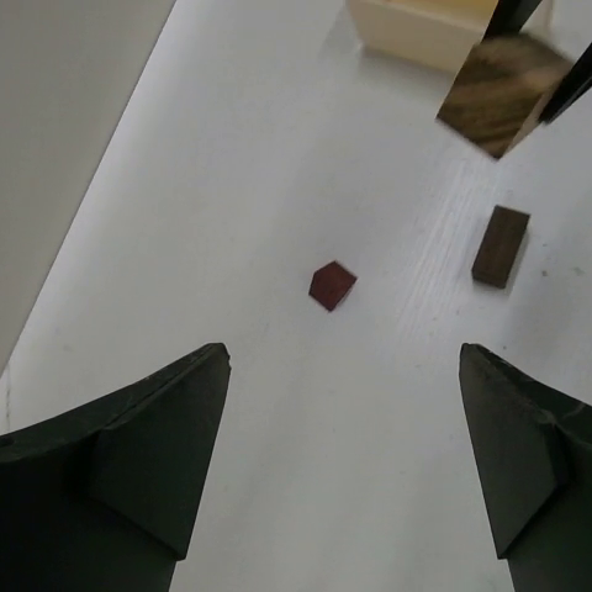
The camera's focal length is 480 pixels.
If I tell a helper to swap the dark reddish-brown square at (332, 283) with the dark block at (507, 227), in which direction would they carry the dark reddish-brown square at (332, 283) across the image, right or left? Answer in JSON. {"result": "right"}
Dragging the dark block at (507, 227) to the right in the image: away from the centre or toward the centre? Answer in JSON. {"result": "away from the centre"}
